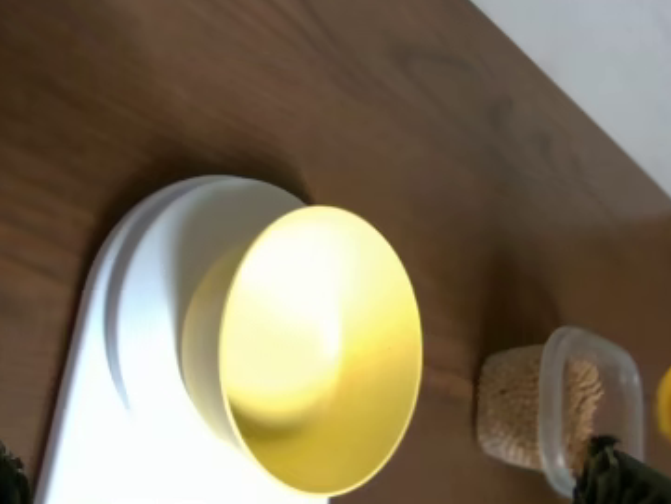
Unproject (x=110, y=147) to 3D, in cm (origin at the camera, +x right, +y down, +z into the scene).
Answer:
(-10.6, -4.9, 27.9)

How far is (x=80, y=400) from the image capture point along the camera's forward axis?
232 millimetres

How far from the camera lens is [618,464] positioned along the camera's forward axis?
91 mm

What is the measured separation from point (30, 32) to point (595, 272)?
61.1 centimetres

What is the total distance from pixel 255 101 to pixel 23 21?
129mm

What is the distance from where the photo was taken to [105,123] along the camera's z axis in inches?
11.00

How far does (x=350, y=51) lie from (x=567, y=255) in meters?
0.347

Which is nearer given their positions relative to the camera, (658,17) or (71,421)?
(71,421)

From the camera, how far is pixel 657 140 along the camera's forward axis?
76.6 centimetres

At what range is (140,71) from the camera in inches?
11.67

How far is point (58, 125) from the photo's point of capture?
0.263 m

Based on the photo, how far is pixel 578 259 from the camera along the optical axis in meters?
0.655

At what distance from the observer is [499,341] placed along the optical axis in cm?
51.4

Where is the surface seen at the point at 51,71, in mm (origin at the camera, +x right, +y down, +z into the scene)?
(-127, -80, 263)

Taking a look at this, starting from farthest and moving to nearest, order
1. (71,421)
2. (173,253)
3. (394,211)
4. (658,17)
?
(658,17) → (394,211) → (173,253) → (71,421)

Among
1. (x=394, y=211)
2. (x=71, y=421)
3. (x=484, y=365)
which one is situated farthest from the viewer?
(x=484, y=365)

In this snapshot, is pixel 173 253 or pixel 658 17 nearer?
pixel 173 253

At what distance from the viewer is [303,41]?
385 millimetres

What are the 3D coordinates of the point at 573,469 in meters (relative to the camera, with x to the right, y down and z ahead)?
(0.172, 0.158, 0.442)

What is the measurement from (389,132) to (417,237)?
0.078 metres

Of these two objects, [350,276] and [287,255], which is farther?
[350,276]

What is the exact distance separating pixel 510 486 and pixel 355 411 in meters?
0.272

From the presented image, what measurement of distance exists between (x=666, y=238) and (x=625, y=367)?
45.9cm
